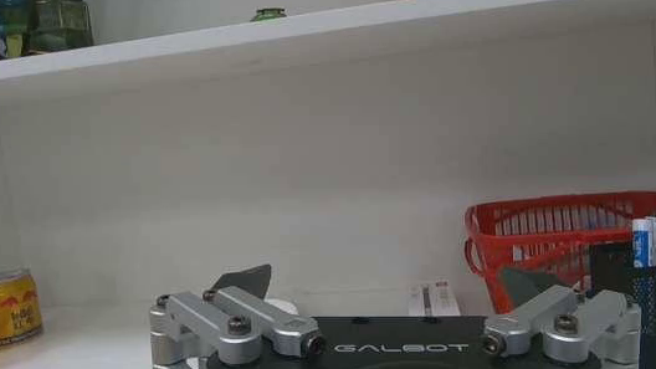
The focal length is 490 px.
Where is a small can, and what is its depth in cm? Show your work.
Position in the image: (9, 297)
Endpoints: (4, 272), (18, 341)
Apparent size = √((18 - 4)² + (341 - 272)²) = 70 px
Real size ≈ 9.3 cm
Distance from the camera = focal length × real size / apparent size = 490 × 9.3 / 70 = 65.1 cm
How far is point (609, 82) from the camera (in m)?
0.618
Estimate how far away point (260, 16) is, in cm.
48.9
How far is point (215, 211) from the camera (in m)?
0.722
